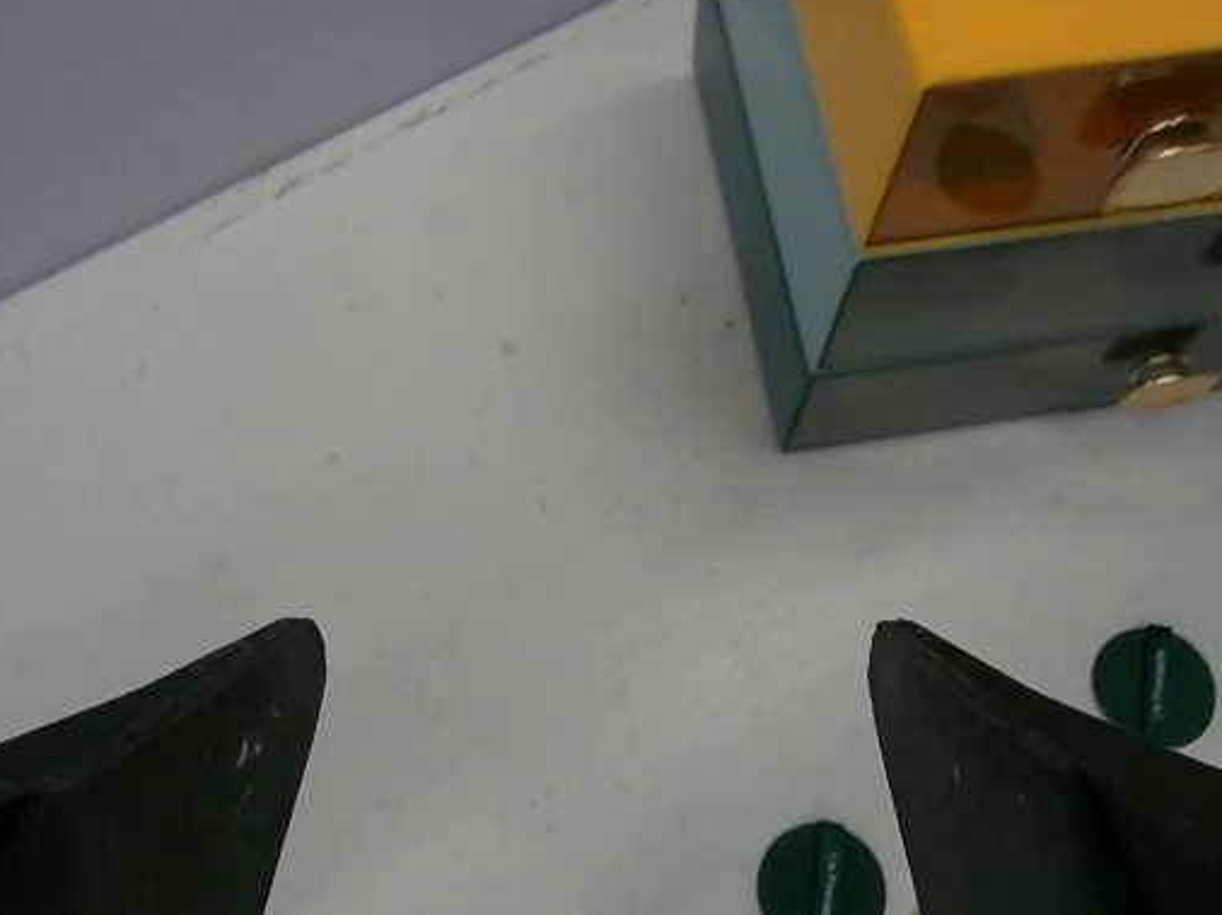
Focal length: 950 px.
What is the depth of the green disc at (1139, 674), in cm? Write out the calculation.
True size ≈ 5.3 cm
Endpoints: (1099, 654), (1213, 712)
Size in pixels = √((1213 − 1099)² + (712 − 654)²) = 128 px
Depth = focal length × true size ÷ size in pixels = 950 × 5.3 ÷ 128 = 39.3 cm
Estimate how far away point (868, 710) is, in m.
0.40
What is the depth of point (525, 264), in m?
0.47
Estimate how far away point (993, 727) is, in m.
0.10
